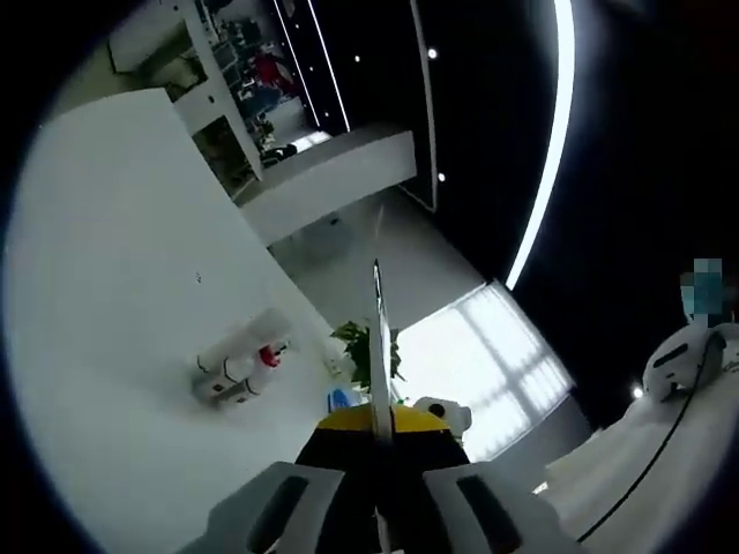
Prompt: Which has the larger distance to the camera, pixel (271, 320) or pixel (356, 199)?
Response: Pixel (356, 199)

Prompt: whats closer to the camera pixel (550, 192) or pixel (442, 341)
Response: Pixel (550, 192)

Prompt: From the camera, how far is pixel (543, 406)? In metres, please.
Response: ~2.03 m

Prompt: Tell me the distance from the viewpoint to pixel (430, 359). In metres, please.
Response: ~2.52 m

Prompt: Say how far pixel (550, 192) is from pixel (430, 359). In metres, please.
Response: ~1.99 m

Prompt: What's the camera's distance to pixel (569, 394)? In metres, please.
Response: ~2.02 m

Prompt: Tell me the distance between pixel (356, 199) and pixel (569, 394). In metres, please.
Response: ~3.54 m

